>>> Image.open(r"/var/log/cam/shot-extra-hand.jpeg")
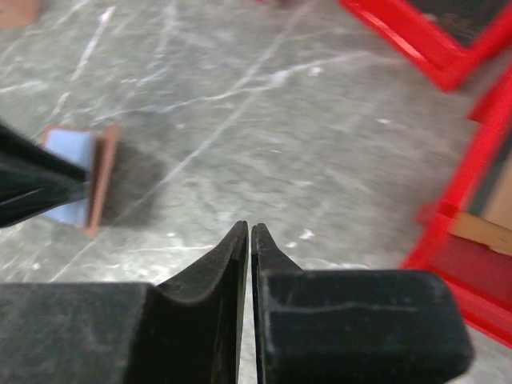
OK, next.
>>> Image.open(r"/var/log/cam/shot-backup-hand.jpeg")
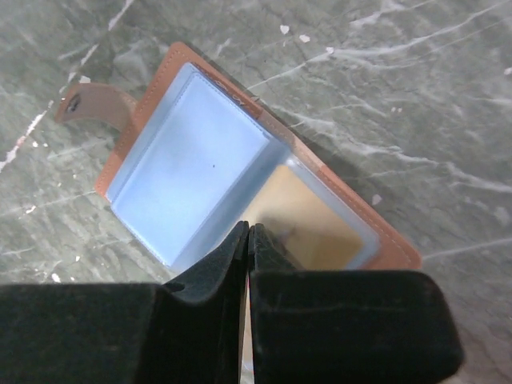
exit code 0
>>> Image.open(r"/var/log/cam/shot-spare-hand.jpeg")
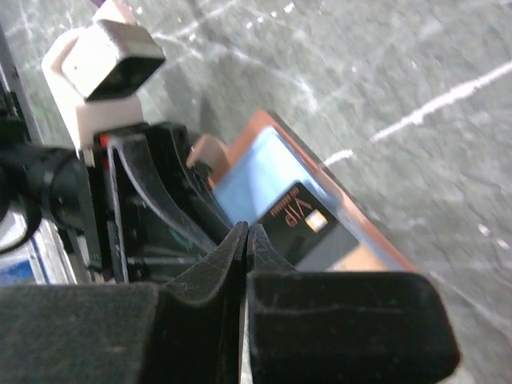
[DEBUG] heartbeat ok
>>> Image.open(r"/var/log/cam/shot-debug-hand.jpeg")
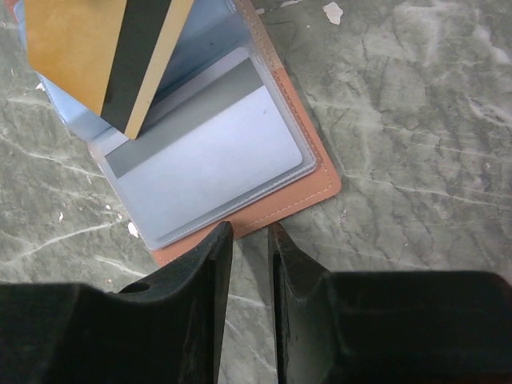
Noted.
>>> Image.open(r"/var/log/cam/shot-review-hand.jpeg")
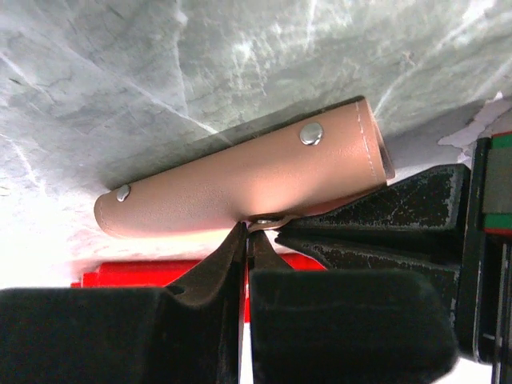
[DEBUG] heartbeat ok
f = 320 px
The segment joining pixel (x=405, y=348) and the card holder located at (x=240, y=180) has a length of 8 cm.
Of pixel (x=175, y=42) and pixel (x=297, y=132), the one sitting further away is pixel (x=297, y=132).
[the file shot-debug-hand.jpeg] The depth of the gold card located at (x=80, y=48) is 11 cm.
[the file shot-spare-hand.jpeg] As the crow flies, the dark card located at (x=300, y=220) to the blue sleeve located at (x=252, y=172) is 5 cm.
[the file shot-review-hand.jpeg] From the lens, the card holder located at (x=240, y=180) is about 11 cm away.
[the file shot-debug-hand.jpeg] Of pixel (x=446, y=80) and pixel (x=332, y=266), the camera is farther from pixel (x=332, y=266).
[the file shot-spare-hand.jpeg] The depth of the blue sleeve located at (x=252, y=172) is 21 cm.
